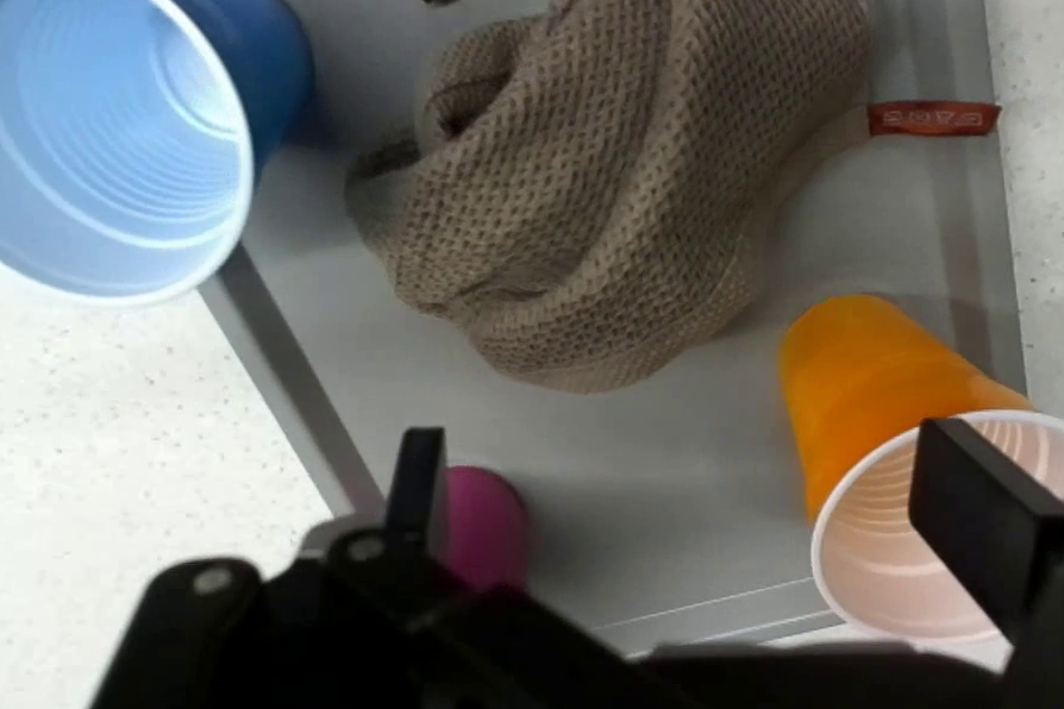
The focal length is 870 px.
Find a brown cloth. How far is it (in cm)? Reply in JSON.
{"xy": [633, 115], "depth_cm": 25.5}
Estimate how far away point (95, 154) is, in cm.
27.8
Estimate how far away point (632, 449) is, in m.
0.401
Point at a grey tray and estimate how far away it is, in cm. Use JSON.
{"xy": [649, 466], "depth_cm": 40.5}
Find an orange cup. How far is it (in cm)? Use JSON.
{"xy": [871, 377], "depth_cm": 28.9}
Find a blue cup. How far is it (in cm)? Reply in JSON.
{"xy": [105, 76], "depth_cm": 28.9}
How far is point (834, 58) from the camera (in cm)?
27.8
